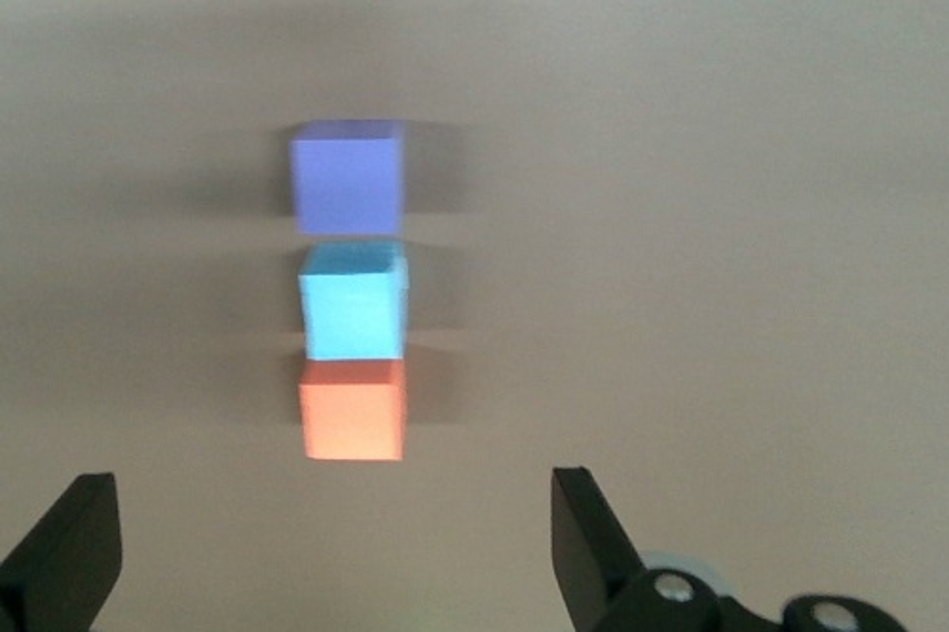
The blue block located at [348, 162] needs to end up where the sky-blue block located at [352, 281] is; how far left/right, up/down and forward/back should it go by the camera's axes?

right: 0.001 metres, then down: 0.074 metres, then forward: 0.034 metres

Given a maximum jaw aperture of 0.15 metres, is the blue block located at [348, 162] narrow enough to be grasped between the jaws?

yes

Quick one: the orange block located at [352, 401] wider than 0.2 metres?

no

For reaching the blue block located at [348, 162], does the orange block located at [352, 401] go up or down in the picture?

up

